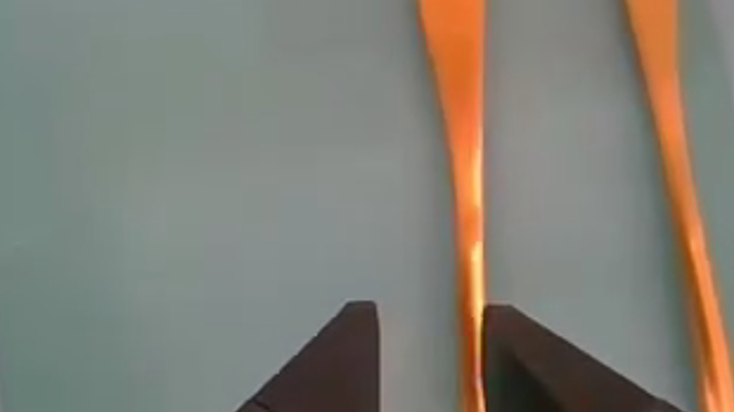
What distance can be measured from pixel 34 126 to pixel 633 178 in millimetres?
126

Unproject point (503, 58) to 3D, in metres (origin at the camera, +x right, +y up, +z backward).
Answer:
(0.029, 0.031, -0.161)

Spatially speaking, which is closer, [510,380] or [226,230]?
[510,380]

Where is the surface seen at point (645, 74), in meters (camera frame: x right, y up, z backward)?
(0.059, 0.028, -0.161)

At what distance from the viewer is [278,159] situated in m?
0.16

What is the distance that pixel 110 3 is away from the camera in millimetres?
160

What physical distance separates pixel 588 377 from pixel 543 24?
0.10m

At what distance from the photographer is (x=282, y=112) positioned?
0.525 feet

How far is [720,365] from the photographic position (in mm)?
159

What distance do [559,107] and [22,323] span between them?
0.396 ft

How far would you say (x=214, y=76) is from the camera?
16.0 centimetres

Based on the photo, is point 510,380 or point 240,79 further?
point 240,79

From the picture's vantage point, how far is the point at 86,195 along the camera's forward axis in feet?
0.52

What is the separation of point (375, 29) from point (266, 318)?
0.06 metres

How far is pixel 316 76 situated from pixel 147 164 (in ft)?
0.13

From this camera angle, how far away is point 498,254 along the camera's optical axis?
16.0 centimetres

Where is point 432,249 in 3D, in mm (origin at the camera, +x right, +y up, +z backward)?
(13, -9, -160)

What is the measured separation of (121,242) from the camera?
0.520 ft

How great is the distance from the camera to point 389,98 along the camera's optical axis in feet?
0.53

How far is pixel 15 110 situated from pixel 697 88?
14.3 cm

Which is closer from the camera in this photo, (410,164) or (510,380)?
(510,380)
